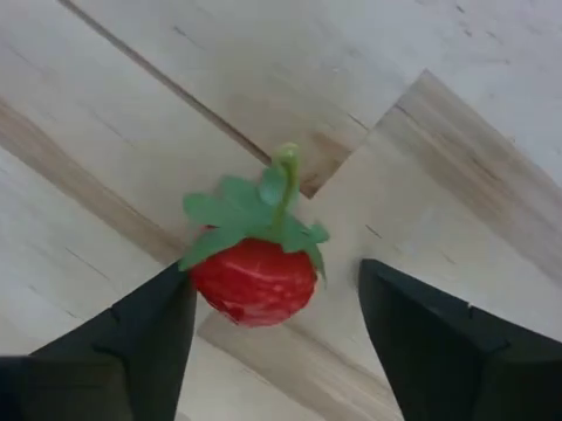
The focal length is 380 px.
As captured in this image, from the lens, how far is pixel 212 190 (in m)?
0.106

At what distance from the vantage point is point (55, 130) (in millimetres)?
102

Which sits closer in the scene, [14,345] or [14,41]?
[14,41]

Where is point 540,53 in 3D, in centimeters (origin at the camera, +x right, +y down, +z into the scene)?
(6.1, -3.7, 9.4)

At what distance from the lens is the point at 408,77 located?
9.6cm

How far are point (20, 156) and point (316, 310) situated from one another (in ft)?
0.323

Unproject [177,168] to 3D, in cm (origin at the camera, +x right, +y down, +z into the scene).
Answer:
(-2.9, -1.2, 10.5)

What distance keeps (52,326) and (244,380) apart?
0.219ft

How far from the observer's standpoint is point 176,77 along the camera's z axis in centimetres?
9.7

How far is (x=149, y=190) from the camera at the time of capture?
4.20 inches

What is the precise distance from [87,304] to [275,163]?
3.02 inches

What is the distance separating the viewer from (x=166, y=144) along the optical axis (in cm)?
10.3

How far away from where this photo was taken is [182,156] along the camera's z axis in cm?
10.4

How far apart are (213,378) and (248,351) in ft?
0.055

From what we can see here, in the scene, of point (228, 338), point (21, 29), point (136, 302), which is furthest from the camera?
point (228, 338)

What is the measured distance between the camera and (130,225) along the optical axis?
110 millimetres

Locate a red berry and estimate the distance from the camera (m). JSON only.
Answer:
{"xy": [255, 278], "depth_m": 0.095}

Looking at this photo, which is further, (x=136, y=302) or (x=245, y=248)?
(x=245, y=248)
